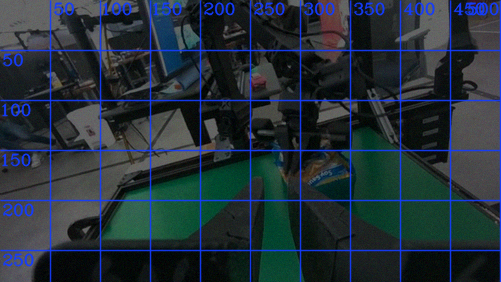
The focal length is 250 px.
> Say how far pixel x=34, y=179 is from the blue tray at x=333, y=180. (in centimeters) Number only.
428.5
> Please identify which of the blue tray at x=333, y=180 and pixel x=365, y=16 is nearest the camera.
blue tray at x=333, y=180
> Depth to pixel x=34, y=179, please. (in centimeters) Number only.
338.6
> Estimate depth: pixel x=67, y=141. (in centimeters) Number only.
403.5
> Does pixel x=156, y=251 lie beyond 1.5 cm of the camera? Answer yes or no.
yes
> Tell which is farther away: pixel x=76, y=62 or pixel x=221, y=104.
pixel x=76, y=62
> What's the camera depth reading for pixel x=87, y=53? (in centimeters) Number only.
103.0
